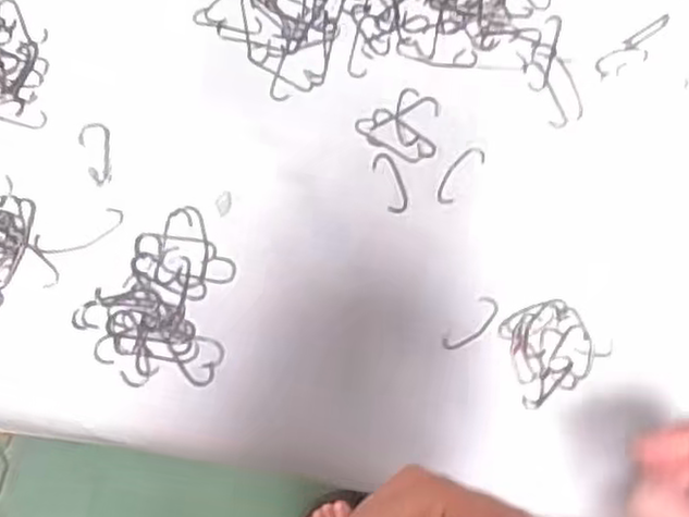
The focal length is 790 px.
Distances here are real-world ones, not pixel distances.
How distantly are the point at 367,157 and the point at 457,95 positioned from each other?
6.3 centimetres

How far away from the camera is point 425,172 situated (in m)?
0.44

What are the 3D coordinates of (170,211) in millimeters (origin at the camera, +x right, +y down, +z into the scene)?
(-95, -26, 443)

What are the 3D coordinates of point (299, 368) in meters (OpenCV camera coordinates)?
(-0.023, 0.058, 0.422)

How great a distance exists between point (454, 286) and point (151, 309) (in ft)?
0.54

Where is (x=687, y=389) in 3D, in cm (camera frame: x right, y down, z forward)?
(18.3, 7.0, 41.2)

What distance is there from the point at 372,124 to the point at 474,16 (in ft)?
0.28

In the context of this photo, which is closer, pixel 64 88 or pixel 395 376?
pixel 395 376

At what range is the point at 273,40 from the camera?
1.496 feet

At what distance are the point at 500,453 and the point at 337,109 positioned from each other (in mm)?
208

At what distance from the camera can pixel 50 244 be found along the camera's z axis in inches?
17.48

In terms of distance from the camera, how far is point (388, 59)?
45.1 cm

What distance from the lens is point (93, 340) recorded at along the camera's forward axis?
16.97 inches

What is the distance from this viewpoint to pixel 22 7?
0.47 m

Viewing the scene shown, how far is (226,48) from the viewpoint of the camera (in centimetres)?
45.7

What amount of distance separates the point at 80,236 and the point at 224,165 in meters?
0.09

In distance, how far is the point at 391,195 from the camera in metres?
0.44

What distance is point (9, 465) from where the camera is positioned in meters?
1.20

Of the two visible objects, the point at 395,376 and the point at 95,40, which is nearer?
the point at 395,376

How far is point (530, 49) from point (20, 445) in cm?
103.3
